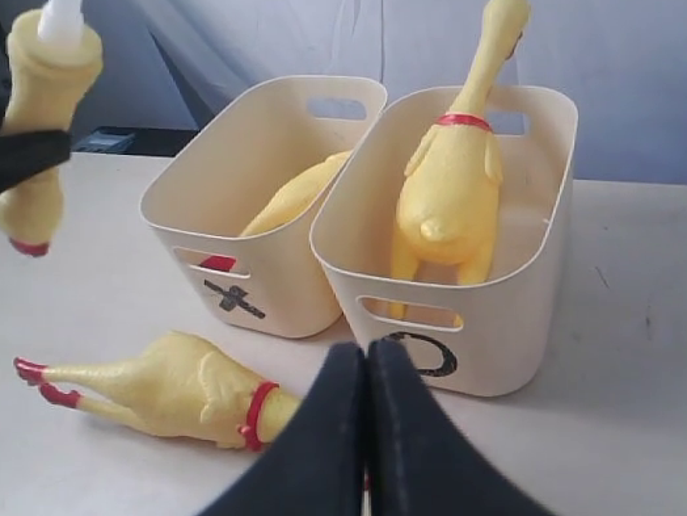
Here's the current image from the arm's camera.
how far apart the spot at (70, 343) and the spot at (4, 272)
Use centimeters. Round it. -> The direct distance between the spot at (70, 343) and the spot at (4, 272) works out to 20 cm.
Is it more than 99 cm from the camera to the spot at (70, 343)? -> No
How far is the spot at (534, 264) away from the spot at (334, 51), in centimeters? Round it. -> Taking depth into account, the spot at (534, 264) and the spot at (334, 51) are 55 cm apart.
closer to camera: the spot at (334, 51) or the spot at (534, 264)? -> In the comparison between the spot at (334, 51) and the spot at (534, 264), the closer to the camera is the spot at (534, 264).
